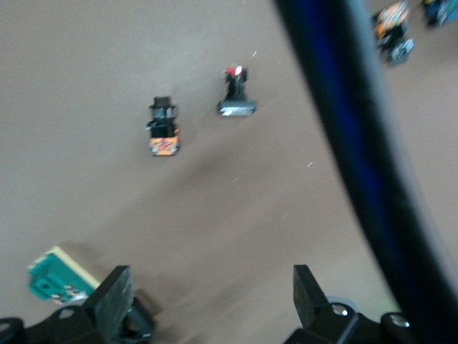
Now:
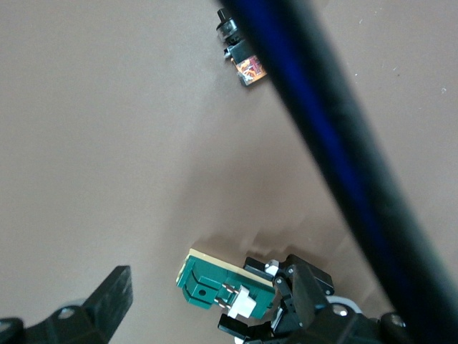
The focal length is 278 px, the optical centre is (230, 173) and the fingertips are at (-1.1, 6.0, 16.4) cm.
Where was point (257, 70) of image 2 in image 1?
[164, 148]
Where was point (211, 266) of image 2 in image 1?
[65, 267]
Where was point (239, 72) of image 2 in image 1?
[150, 144]
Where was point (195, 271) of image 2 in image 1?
[49, 267]
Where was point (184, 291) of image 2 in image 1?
[32, 279]
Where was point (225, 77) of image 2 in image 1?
[141, 137]
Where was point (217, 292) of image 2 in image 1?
[59, 290]
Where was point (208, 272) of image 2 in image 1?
[59, 272]
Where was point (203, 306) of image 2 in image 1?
[41, 297]
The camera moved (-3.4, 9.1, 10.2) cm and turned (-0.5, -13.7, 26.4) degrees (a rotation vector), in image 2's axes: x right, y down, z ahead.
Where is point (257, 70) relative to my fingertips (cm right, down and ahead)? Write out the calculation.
Match in image 1: (164, 148)
Lens distortion: small
With the camera's turn undone = (164, 148) rotated by (0.5, 13.7, -26.4) degrees = (225, 163)
Disparity in y = 163 - 70 = 93 px
Pixels from centre = 163 - 173 = -10 px
Depth = (focal length × move down - pixels from centre × move ahead) / disparity = (278 × 9.1 - (-10) × 10.2) / 93 = (2529.8 - (-102)) / 93 = 2631.8 / 93 = 28.3 cm
Right of the camera = (x - centre x) × depth / focal length = (257 - 230) × 28.3 / 278 = 2.7 cm
Down from the camera = (y - centre y) × depth / focal length = (70 - 173) × 28.3 / 278 = -10.5 cm
From the fingertips = (right, down, depth) - fingertips = (2.7, -10.5, 28.3) - (-1.1, 6.0, 16.4) = (3.8, -16.5, 11.9) cm
Between the fingers? no
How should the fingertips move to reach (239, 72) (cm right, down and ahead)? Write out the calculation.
Match in image 1: (150, 144)
Lens distortion: small
With the camera's turn undone = (150, 144) rotated by (0.5, 13.7, -26.4) degrees = (212, 165)
Disparity in y = 165 - 72 = 93 px
Pixels from centre = 165 - 173 = -8 px
Depth = (focal length × move down - pixels from centre × move ahead) / disparity = (278 × 9.1 - (-8) × 10.2) / 93 = (2529.8 - (-81.6)) / 93 = 2611.4 / 93 = 28.1 cm
Right of the camera = (x - centre x) × depth / focal length = (239 - 230) × 28.1 / 278 = 0.9 cm
Down from the camera = (y - centre y) × depth / focal length = (72 - 173) × 28.1 / 278 = -10.2 cm
From the fingertips = (right, down, depth) - fingertips = (0.9, -10.2, 28.1) - (-1.1, 6.0, 16.4) = (2.0, -16.2, 11.7) cm
Between the fingers? no
